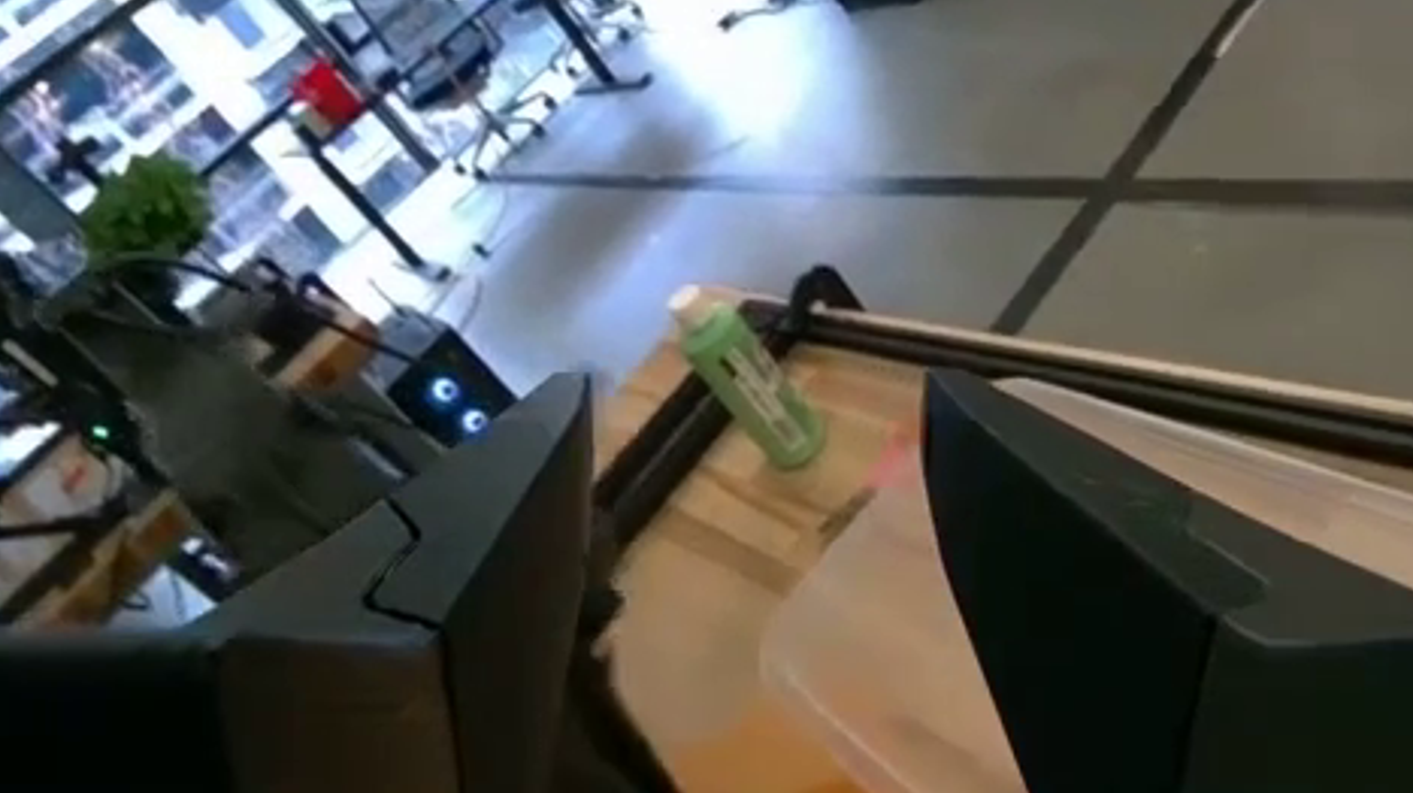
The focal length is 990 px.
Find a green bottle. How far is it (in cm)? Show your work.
Location: (724, 352)
Edge pixels: (677, 292), (810, 458)
Span in the image = √((810 - 677)² + (458 - 292)²) = 213 px
True span ≈ 16.0 cm
Distance from the camera = focal length · true span / span in the image = 990 · 16.0 / 213 = 74.4 cm
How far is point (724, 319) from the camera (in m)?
0.70
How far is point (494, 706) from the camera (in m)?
0.07
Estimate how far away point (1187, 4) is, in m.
2.57
